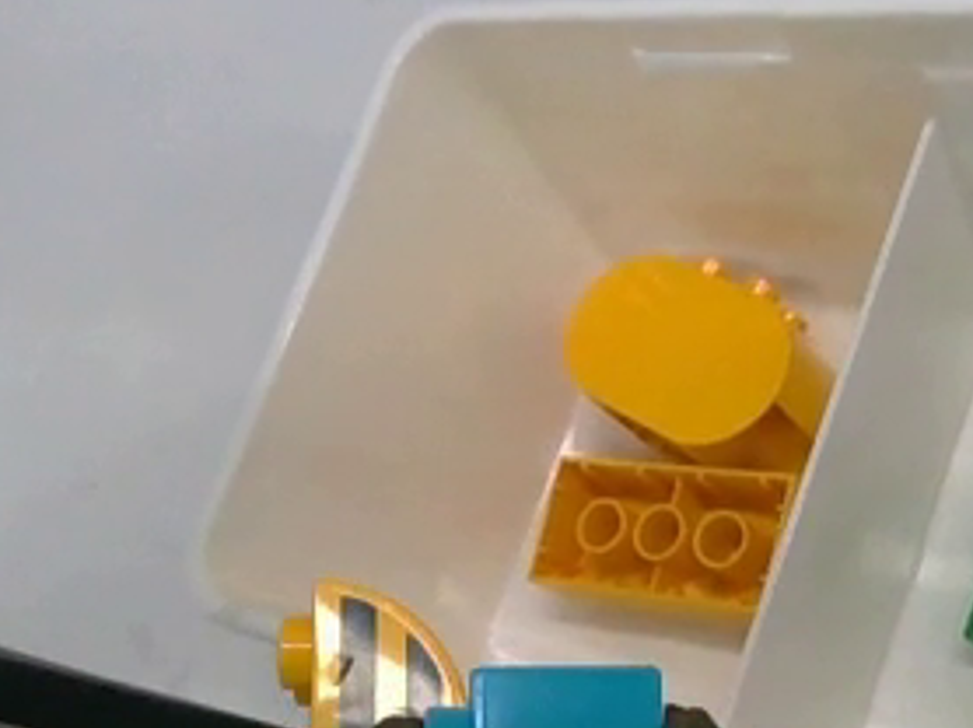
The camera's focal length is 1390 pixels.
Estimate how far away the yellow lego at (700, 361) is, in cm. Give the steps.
True span: about 4.2 cm
Edges: (662, 450), (735, 280)
Apparent span = sqrt((735 - 662)^2 + (450 - 280)^2) = 185 px
Depth = focal length * true span / apparent span = 1390 * 4.2 / 185 = 31.6 cm
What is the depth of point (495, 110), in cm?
32.0
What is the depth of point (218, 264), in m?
0.462
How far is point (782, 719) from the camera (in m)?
0.259
